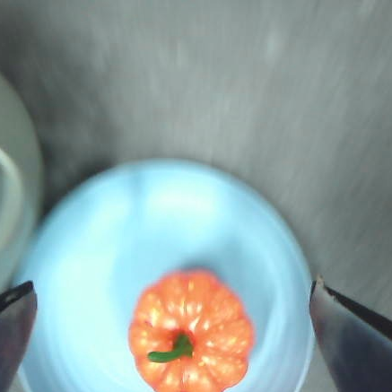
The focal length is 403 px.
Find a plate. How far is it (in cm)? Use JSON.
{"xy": [87, 297], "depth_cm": 29.4}
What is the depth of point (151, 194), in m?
0.30
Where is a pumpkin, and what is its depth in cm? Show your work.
Position in the image: (189, 344)
Opposite edges: (136, 365), (243, 309)
Size in pixels = √((243 - 136)² + (365 - 309)²) = 121 px
True size ≈ 7.1 cm
Distance = focal length × true size / size in pixels = 403 × 7.1 / 121 = 23.6 cm
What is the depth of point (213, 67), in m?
0.33
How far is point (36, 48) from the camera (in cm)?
34.7
